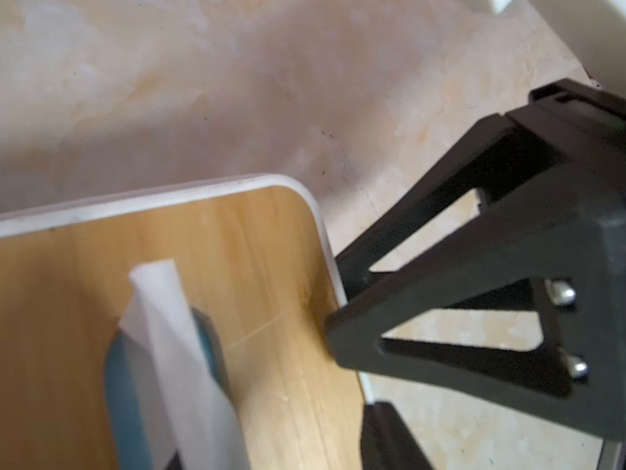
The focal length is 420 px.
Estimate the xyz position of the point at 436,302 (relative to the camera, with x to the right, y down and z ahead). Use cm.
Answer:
(3.1, 1.6, 11.1)

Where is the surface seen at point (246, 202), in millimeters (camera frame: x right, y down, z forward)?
(-21, -10, 130)

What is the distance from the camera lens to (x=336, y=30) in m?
0.26

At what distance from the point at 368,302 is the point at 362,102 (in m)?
0.17

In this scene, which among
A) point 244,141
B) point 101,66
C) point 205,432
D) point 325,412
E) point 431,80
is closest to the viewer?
point 205,432

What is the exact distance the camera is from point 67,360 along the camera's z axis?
0.320ft

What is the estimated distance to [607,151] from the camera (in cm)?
10.1

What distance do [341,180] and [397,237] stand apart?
93 mm

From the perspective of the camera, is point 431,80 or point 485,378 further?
point 431,80

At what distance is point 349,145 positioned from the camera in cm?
24.7

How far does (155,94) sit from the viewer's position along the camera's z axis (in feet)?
0.61

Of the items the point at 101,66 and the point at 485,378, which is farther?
the point at 101,66

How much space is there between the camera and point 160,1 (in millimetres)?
193

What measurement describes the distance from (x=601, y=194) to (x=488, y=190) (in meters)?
0.06

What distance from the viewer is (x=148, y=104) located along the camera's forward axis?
0.18m

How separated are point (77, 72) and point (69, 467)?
0.14 meters

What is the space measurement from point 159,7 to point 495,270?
186 millimetres

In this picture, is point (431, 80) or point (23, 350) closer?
point (23, 350)

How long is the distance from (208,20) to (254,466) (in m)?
0.19

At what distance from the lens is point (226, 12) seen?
0.21 meters

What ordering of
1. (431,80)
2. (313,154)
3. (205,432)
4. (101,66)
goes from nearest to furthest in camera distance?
(205,432) < (101,66) < (313,154) < (431,80)

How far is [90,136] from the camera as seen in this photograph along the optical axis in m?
0.17

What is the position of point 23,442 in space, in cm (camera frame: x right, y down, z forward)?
(-6.2, 4.1, 9.1)
